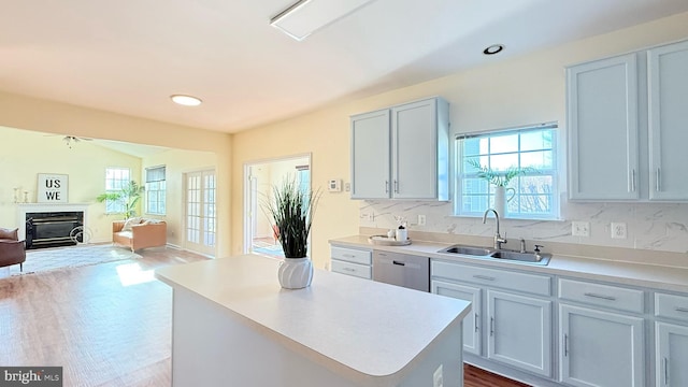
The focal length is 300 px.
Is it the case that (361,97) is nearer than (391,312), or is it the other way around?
(391,312)

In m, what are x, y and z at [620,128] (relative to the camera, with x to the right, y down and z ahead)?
(1.79, -0.42, 1.92)

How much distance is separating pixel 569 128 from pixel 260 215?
8477 millimetres

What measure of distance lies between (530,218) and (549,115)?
849mm

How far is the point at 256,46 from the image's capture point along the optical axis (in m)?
2.38

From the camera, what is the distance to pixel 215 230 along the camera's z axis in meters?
5.91

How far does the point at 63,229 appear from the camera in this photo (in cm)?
792

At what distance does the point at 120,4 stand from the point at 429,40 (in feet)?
6.85

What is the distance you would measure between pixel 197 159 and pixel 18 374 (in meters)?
5.34

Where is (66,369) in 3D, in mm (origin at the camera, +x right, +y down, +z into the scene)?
(-2109, 1334, 2266)

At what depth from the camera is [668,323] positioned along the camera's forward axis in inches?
63.6

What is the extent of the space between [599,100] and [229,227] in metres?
5.45

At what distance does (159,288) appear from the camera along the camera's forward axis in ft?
14.0

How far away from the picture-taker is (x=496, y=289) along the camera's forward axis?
217cm

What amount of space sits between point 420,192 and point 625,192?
1.41m

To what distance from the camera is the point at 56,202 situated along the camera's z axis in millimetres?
7805

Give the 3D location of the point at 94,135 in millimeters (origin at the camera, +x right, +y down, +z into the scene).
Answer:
(-3336, -768, 3984)

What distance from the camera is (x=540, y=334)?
1992 mm

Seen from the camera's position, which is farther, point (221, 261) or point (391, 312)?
point (221, 261)

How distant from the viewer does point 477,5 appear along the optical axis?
186 cm

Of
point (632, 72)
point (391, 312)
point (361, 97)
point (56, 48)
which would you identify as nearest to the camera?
point (391, 312)

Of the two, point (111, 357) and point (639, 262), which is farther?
point (111, 357)

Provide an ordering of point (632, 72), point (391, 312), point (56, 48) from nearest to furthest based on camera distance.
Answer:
1. point (391, 312)
2. point (632, 72)
3. point (56, 48)
